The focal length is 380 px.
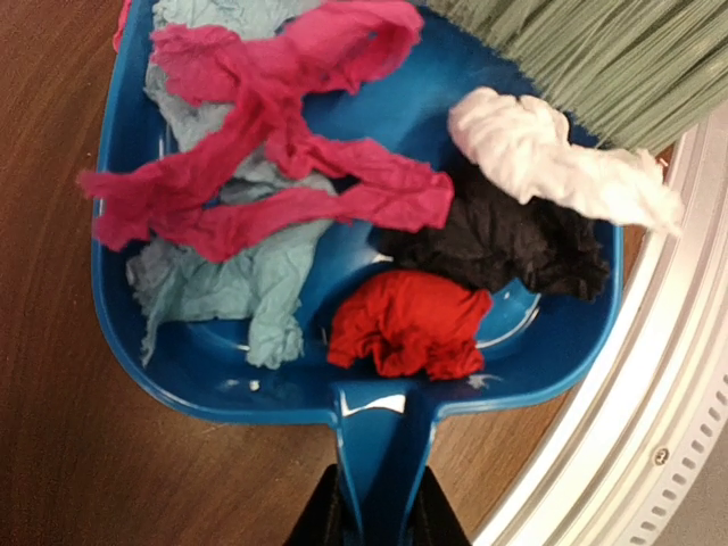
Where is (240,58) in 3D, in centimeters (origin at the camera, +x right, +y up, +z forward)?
(-2.5, 4.3, 6.2)

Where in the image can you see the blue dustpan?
[342, 243]

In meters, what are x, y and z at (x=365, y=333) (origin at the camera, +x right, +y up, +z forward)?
(-0.002, -0.011, 0.082)

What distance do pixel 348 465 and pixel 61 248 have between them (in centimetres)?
16.5

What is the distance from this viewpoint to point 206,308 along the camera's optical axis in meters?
0.080

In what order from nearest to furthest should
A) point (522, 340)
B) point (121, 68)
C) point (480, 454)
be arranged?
1. point (121, 68)
2. point (522, 340)
3. point (480, 454)

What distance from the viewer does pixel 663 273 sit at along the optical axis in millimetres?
156

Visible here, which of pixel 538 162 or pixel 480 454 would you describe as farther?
pixel 480 454

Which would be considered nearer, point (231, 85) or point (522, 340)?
point (231, 85)

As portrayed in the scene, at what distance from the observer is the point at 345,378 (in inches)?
3.22

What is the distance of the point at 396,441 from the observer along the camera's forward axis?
7.7 cm

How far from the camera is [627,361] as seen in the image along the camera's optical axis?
0.155 m

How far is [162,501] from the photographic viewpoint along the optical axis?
0.470 feet

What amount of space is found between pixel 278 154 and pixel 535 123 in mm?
49

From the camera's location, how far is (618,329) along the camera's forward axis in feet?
0.508

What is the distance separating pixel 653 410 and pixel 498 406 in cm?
15.3

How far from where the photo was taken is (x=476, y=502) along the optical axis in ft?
0.499

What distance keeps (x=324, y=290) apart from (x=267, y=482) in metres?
0.108
